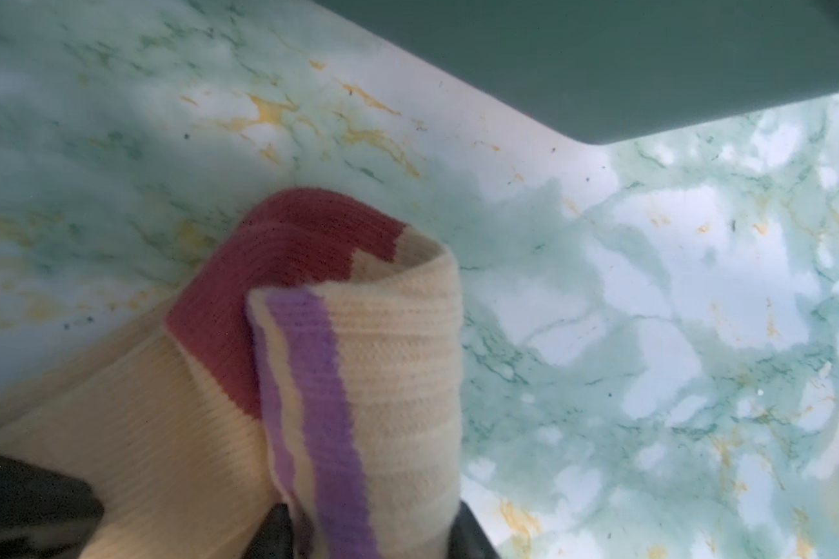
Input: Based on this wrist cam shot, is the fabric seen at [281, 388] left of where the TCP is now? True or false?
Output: true
